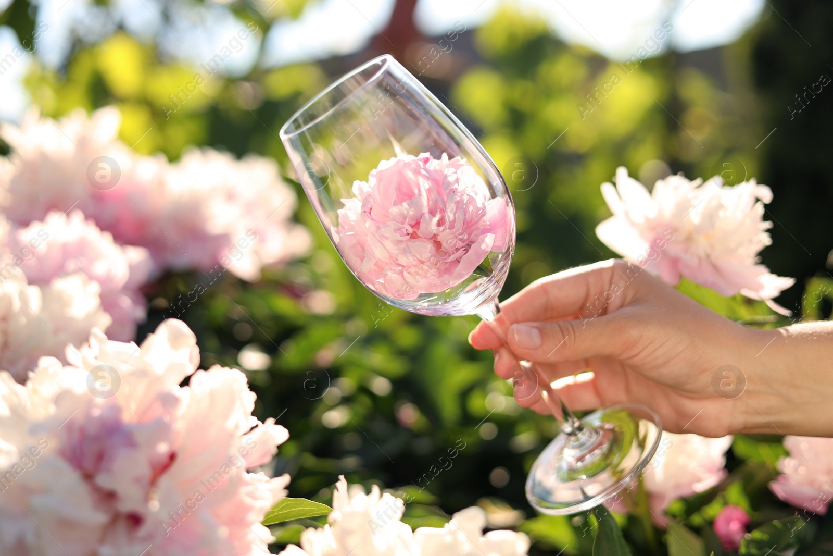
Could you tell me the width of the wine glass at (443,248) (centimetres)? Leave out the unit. 7.0
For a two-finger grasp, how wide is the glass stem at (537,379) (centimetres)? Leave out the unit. 0.7
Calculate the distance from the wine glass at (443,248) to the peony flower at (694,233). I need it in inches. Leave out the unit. 5.5
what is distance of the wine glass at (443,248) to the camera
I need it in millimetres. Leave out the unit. 377
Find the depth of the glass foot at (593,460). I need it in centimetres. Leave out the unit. 45.9
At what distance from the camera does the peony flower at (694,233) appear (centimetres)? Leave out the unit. 44.3
